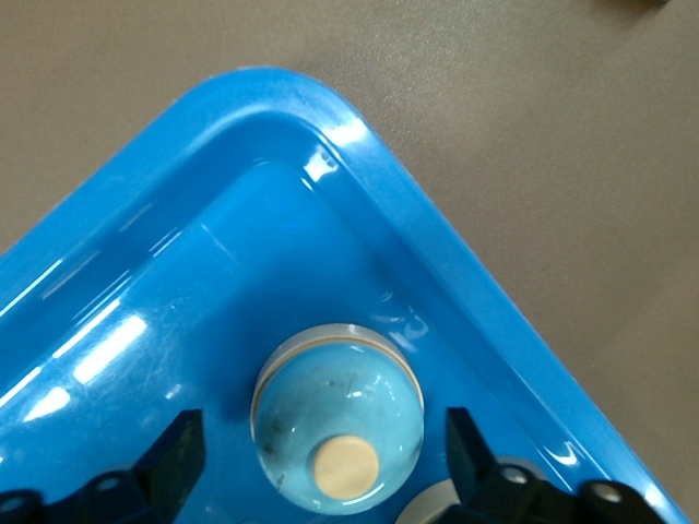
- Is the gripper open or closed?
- Open, fingers apart
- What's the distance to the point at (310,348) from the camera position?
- It's roughly 14.2cm from the lens.
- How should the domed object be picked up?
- Grip it gently by the sides and avoid pressing the button on top.
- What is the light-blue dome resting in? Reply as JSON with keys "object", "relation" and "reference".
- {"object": "light-blue dome", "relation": "in", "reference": "blue tray"}
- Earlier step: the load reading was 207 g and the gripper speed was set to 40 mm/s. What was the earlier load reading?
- 207 g
